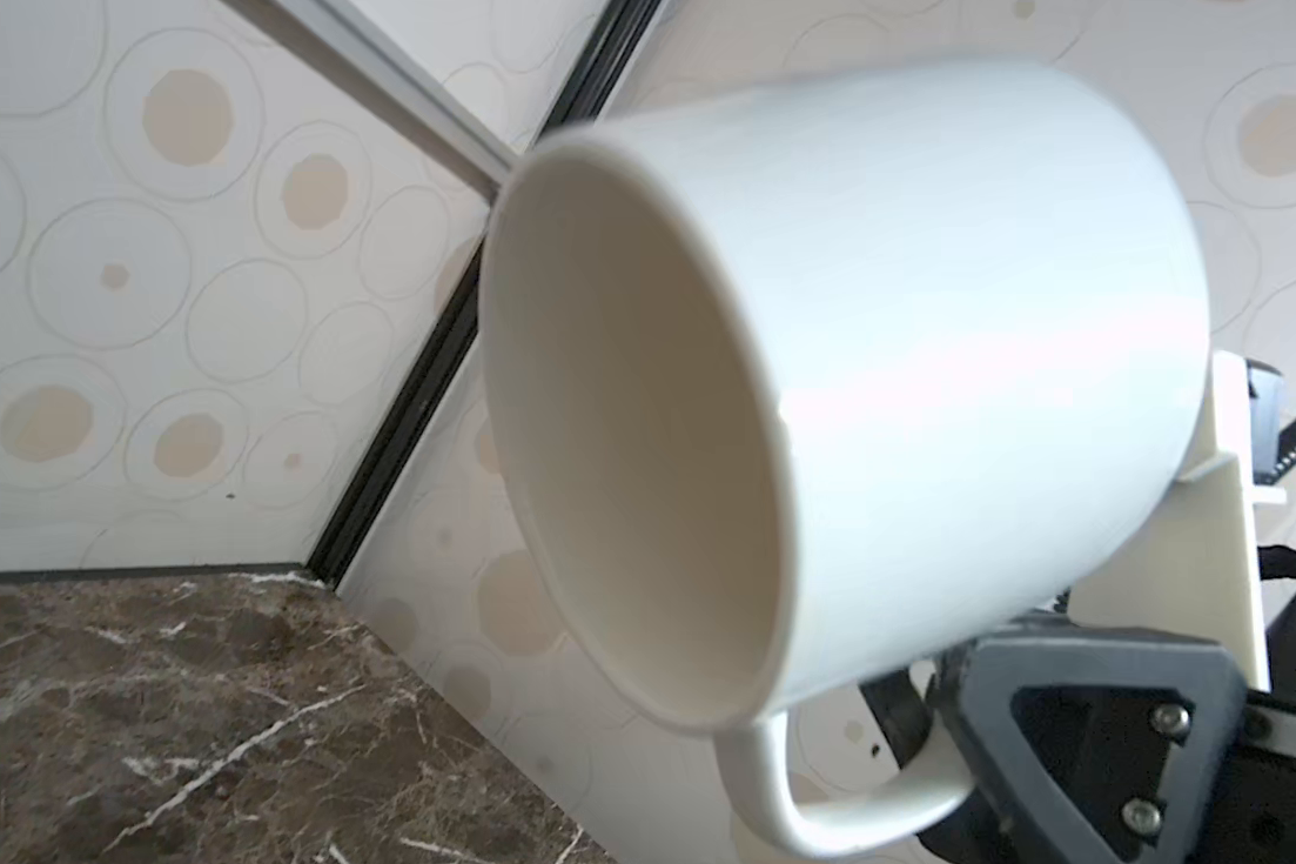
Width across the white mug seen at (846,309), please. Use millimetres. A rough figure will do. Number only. 112
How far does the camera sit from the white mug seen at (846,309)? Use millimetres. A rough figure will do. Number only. 88
